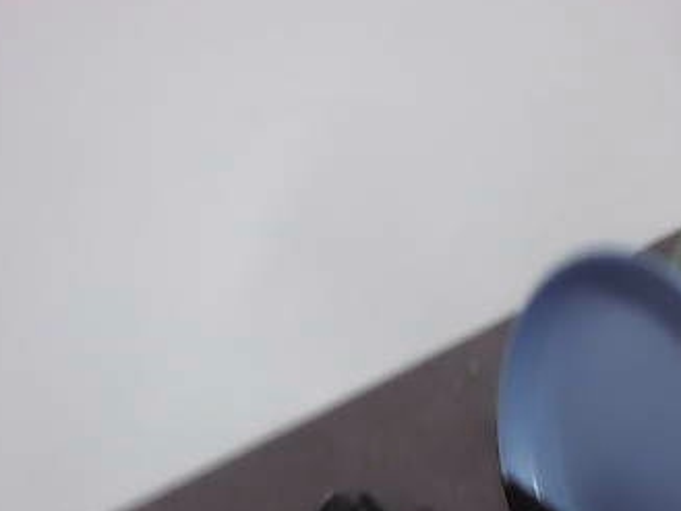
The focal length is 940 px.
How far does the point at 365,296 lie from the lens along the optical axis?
81.0 cm

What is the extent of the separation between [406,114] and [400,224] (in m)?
0.091

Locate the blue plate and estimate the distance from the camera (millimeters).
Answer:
(636, 439), 466 millimeters

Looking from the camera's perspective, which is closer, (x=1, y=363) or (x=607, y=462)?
(x=607, y=462)

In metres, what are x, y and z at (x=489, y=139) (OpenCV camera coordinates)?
(0.129, -0.099, 0.822)

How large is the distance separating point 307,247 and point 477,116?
0.604 ft

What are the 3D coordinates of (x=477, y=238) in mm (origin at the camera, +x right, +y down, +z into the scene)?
(121, -14, 833)

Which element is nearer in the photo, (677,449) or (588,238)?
(677,449)

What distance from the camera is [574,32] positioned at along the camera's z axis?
0.829 meters

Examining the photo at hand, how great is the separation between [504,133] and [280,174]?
0.658 feet

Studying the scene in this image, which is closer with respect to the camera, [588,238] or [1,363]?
[1,363]

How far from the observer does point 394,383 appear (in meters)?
0.813

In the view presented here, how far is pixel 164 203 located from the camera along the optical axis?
75.6 centimetres

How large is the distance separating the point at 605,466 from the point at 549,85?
0.430 metres

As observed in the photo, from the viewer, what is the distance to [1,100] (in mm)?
724

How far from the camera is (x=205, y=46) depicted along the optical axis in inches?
29.61

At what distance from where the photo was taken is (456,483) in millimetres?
650

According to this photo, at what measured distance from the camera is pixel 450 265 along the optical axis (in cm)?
83.0
